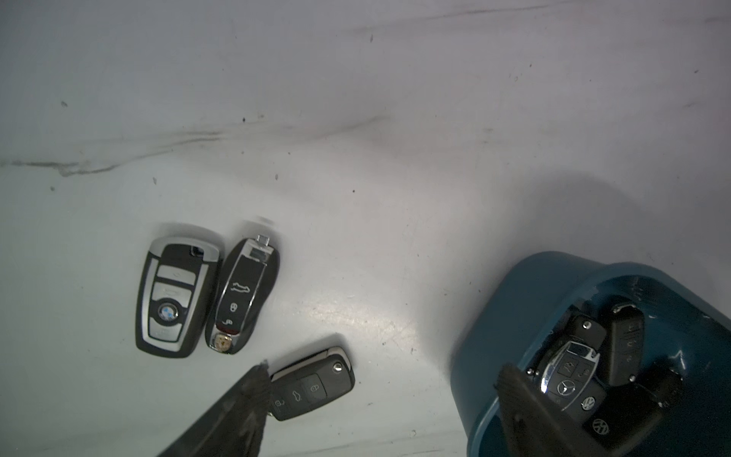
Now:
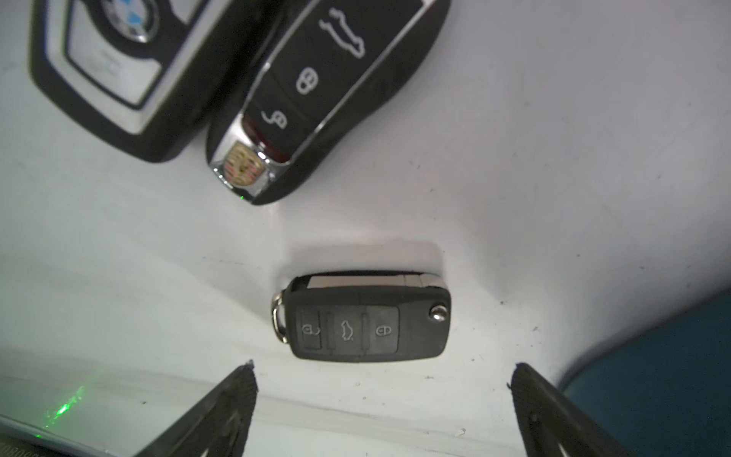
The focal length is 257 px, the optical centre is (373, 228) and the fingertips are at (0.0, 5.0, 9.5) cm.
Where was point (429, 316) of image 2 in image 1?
[334, 370]
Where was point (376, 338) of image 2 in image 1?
[312, 393]
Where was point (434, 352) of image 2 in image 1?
[347, 388]
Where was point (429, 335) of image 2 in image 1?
[339, 380]
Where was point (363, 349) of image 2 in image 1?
[309, 402]
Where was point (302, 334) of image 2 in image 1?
[276, 407]
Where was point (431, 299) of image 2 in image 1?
[331, 361]
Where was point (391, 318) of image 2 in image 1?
[315, 380]
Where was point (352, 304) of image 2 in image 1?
[293, 381]
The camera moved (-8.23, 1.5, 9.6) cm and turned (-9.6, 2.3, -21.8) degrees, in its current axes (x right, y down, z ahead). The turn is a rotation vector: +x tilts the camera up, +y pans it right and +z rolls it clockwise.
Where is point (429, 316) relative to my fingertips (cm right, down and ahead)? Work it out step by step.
Match in image 1: (334, 370)
Lens distortion: small
Without the rotation = (334, 370) rotated by (9.6, -2.3, 21.8) degrees = (287, 296)
Parallax in x = 287 − 429 = -142 px
Pixels from centre = 287 − 373 = -86 px
Depth = (focal length × move right − pixels from centre × move ahead) ÷ parallax = (257 × (-8.23) − (-86) × 9.6) ÷ (-142) = (-2115.11 − (-825.6)) ÷ (-142) = -1289.51 ÷ (-142) = 9.1 cm
Right of the camera ≈ 2.0 cm
Down from the camera ≈ 2.9 cm
From the fingertips = (right, down, depth) − fingertips = (2.0, 2.9, 9.1) − (0.0, 5.0, 9.5) = (2.0, -2.1, -0.4) cm
Between the fingers? no
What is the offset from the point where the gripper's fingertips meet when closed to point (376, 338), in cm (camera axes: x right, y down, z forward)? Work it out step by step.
Match in image 1: (312, 393)
Lens distortion: small
Without the rotation = (312, 393) rotated by (9.6, -2.3, 21.8) degrees = (261, 307)
Parallax in x = 261 − 376 = -115 px
Pixels from centre = 261 − 373 = -112 px
Depth = (focal length × move right − pixels from centre × move ahead) ÷ parallax = (257 × (-8.23) − (-112) × 9.6) ÷ (-115) = (-2115.11 − (-1075.2)) ÷ (-115) = -1039.91 ÷ (-115) = 9.0 cm
Right of the camera ≈ 0.1 cm
Down from the camera ≈ 3.6 cm
From the fingertips = (right, down, depth) − fingertips = (0.1, 3.6, 9.0) − (0.0, 5.0, 9.5) = (0.1, -1.4, -0.5) cm
Between the fingers? maybe
